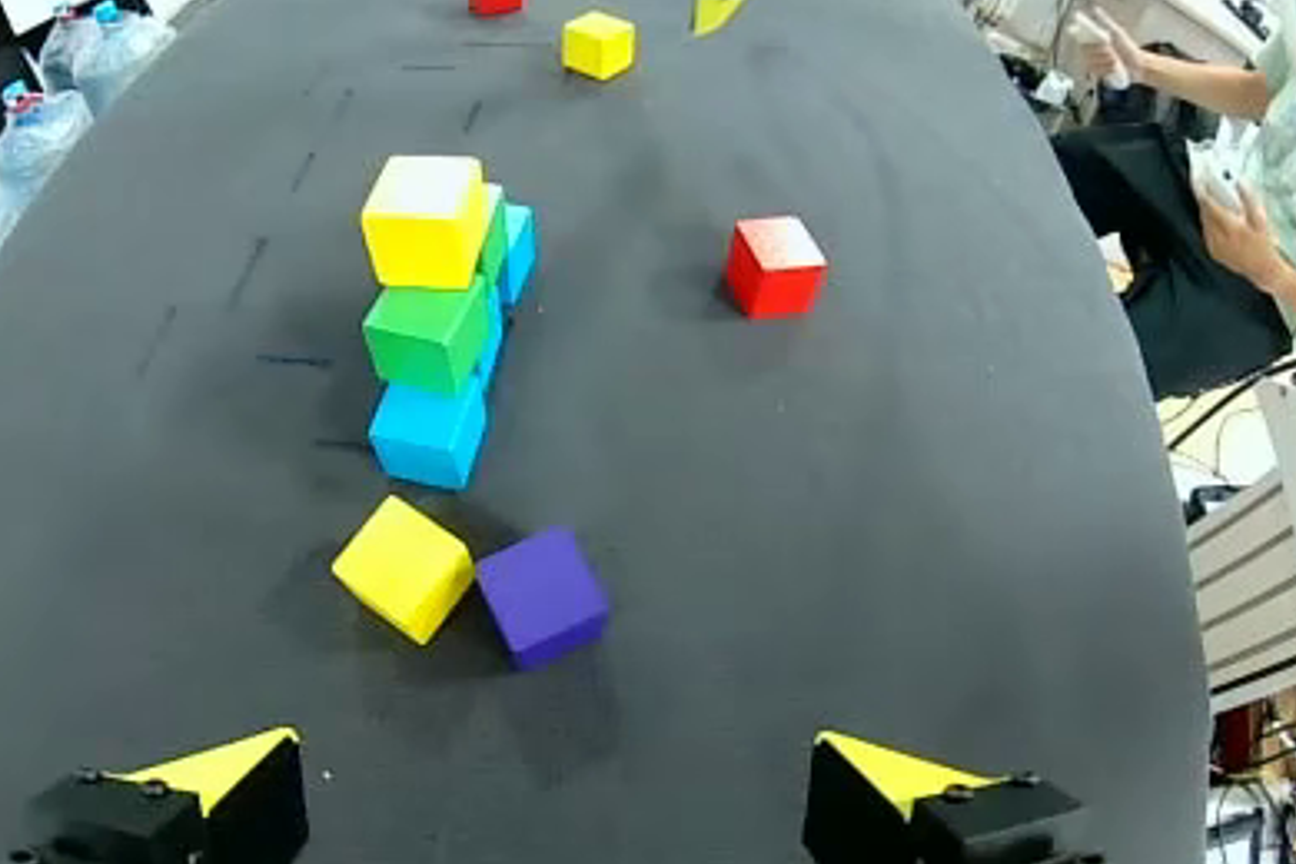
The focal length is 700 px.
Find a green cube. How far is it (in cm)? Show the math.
Pixel: (430, 337)
Endpoints: (425, 290), (425, 387)
Span in pixels = 387 - 290 = 97 px
Actual span ≈ 3.1 cm
Distance from the camera = focal length × actual span / span in pixels = 700 × 3.1 / 97 = 22.4 cm
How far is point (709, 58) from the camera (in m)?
0.38
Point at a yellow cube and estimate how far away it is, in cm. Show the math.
Pixel: (407, 569)
Endpoints: (359, 532), (455, 604)
Span in pixels = √((455 - 359)² + (604 - 532)²) = 120 px
Actual span ≈ 3.6 cm
Distance from the camera = focal length × actual span / span in pixels = 700 × 3.6 / 120 = 21.0 cm
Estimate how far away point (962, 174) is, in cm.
33.6
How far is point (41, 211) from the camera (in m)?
0.34
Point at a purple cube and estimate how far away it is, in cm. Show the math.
Pixel: (546, 603)
Endpoints: (497, 617), (590, 574)
Span in pixels = √((590 - 497)² + (617 - 574)²) = 102 px
Actual span ≈ 3.0 cm
Distance from the camera = focal length × actual span / span in pixels = 700 × 3.0 / 102 = 20.6 cm
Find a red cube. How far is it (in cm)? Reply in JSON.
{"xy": [775, 264], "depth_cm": 25.5}
